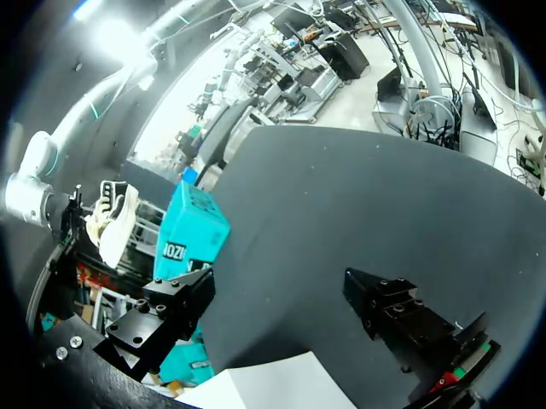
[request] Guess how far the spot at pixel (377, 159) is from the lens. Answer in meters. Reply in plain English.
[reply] The spot at pixel (377, 159) sits 0.26 metres from the camera.
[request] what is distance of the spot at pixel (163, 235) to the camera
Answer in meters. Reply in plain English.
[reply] The range from the camera to the spot at pixel (163, 235) is 0.72 metres.
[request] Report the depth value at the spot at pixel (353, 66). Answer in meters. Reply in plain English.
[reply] The spot at pixel (353, 66) lies at roughly 1.47 metres from the camera.
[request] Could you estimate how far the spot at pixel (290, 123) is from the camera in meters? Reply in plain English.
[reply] The distance between the lens and the spot at pixel (290, 123) is 2.14 metres.
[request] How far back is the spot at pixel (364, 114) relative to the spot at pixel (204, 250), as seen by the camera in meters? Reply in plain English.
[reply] Relative to the spot at pixel (204, 250), the spot at pixel (364, 114) is further back by 0.82 metres.
